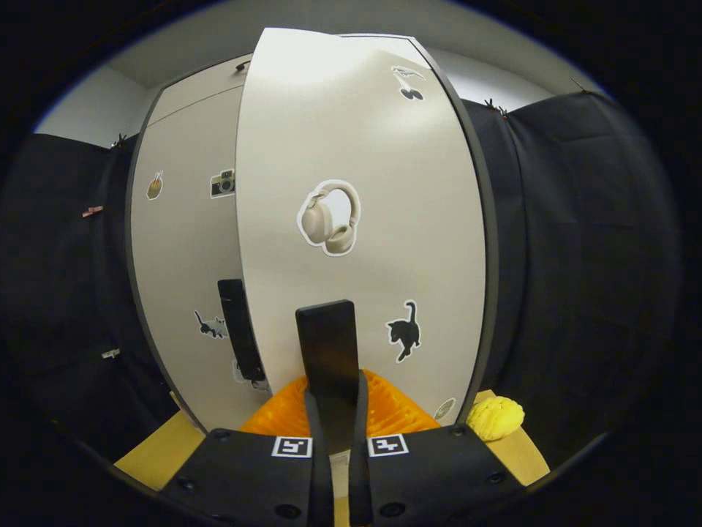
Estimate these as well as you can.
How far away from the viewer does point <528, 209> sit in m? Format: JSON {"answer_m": 0.63}
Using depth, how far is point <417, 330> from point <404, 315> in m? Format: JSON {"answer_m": 0.02}
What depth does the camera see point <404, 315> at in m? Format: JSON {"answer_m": 0.14}
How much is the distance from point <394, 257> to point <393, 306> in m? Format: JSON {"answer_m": 0.03}
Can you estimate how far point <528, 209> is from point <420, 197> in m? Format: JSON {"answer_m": 0.78}
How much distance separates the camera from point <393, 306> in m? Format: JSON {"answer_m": 0.14}
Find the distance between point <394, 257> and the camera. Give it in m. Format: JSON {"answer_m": 0.13}
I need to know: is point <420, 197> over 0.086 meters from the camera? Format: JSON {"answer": true}
